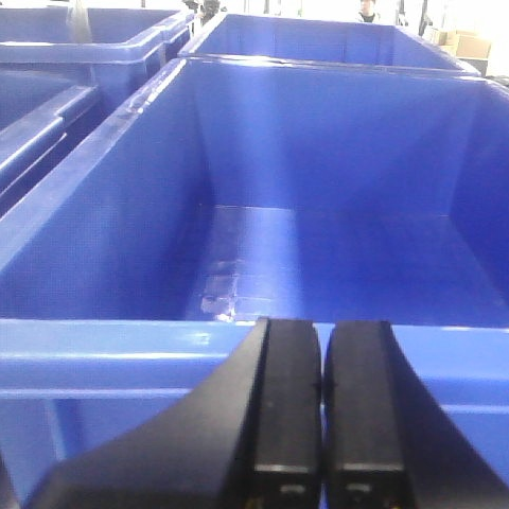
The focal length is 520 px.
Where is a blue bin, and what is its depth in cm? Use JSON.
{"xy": [230, 34], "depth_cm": 97.6}
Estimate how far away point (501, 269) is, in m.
0.499
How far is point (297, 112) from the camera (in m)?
0.581
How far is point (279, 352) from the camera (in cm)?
10.4
